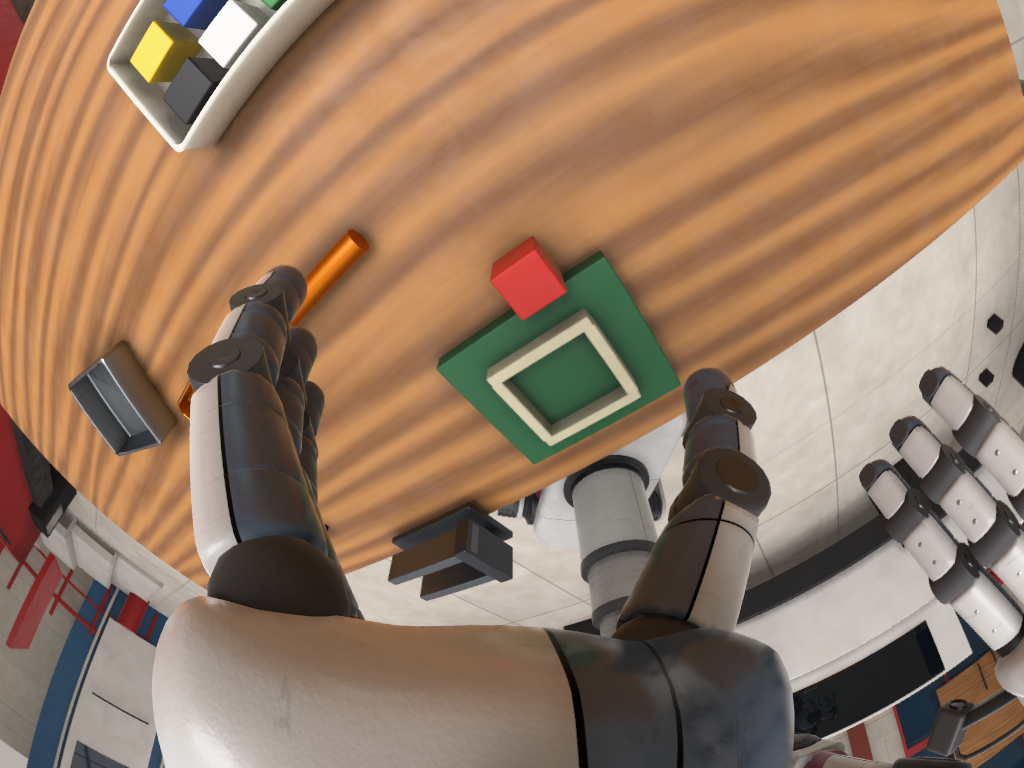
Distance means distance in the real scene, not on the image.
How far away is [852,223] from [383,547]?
66.9 cm

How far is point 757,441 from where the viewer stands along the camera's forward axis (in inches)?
62.19

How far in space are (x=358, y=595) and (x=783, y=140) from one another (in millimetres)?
3087

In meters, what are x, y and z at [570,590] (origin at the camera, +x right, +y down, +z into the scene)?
(0.371, 1.310, 2.326)

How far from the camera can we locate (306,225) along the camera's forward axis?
0.882ft

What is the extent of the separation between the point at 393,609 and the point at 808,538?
3029 mm

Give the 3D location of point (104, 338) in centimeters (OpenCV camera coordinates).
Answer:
(-50.3, -5.6, 31.6)

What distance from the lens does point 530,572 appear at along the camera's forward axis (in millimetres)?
2171

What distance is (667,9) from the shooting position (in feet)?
0.577

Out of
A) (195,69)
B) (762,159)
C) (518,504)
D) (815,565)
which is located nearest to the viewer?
(195,69)

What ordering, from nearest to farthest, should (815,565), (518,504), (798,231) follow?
(798,231) < (518,504) < (815,565)

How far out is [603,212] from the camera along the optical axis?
26.8 centimetres

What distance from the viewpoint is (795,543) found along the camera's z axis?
7.154 ft

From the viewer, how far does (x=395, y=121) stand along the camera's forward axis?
0.229 meters

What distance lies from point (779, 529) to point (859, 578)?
668 mm

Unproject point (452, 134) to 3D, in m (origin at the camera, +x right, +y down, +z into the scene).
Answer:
(-0.040, -0.169, 0.236)

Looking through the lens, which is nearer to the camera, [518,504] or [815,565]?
[518,504]

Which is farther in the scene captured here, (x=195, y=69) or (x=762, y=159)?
(x=762, y=159)

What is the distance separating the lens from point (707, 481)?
8.5cm

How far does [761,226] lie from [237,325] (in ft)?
1.125

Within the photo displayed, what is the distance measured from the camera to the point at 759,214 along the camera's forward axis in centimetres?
26.0

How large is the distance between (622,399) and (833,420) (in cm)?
189.6
